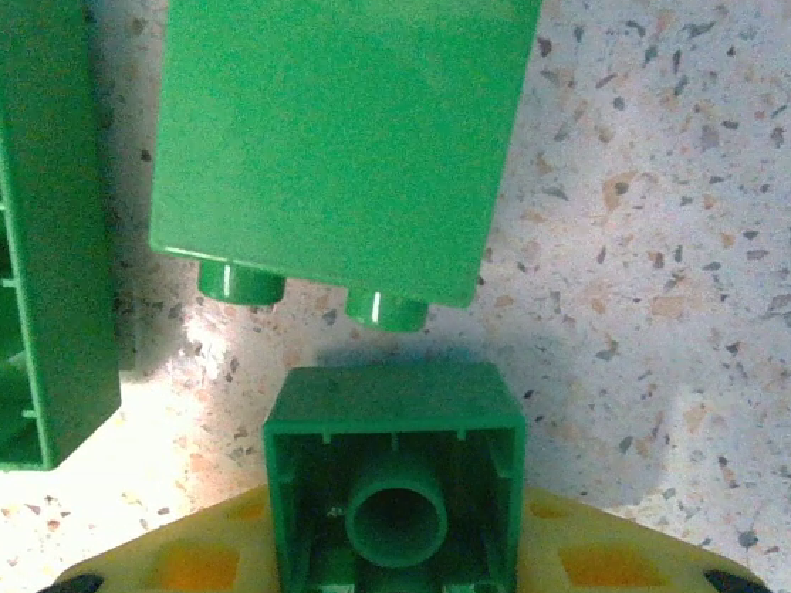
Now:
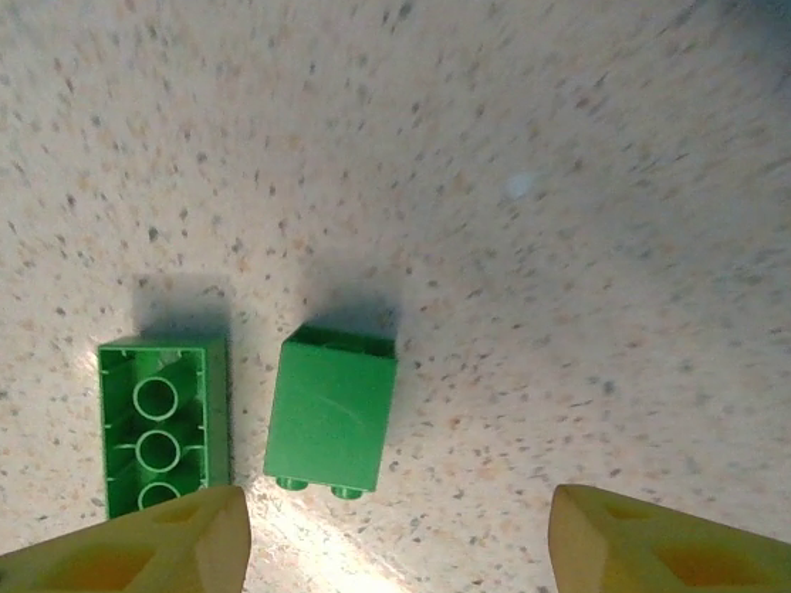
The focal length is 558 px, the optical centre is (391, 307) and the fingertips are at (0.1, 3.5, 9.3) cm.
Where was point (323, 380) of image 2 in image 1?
out of view
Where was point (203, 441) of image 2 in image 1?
[1, 193]
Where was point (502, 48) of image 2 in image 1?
out of view
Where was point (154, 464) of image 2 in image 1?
out of view
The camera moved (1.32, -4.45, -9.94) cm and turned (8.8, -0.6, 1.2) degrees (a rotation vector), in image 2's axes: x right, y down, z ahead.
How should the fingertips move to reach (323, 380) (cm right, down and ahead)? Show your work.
Match in image 1: out of view, so can't triangulate
Estimated depth ≈ 15.0 cm
Right of the camera = (x - centre x) · depth / focal length = (323 - 391) · 15.0 / 558 = -1.8 cm
Down from the camera = (y - centre y) · depth / focal length = (380 - 307) · 15.0 / 558 = 2.0 cm
From the fingertips = (right, down, depth) - fingertips = (-1.8, 2.0, 15.0) - (0.1, 3.5, 9.3) = (-1.9, -1.5, 5.7) cm
Would closing now pinch that exact spot? no
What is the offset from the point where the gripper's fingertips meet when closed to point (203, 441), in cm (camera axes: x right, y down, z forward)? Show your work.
Match in image 1: (1, 193)
Lens distortion: small
Without the rotation = (1, 193) rotated by (-8.8, 0.6, -1.2) degrees = (15, 289)
Disparity in x = 15 - 203 = -188 px
Pixels from centre = 15 - 391 = -376 px
Depth = (focal length · move right - pixels from centre · move ahead) / disparity = (558 · 1.32 - (-376) · (-9.94)) / (-188) = (736.56 - 3737.44) / (-188) = -3000.88 / (-188) = 16.0 cm
Right of the camera = (x - centre x) · depth / focal length = (203 - 391) · 16.0 / 558 = -5.4 cm
Down from the camera = (y - centre y) · depth / focal length = (441 - 307) · 16.0 / 558 = 3.8 cm
From the fingertips = (right, down, depth) - fingertips = (-5.4, 3.8, 16.0) - (0.1, 3.5, 9.3) = (-5.5, 0.3, 6.7) cm
Would closing now pinch that exact spot? no
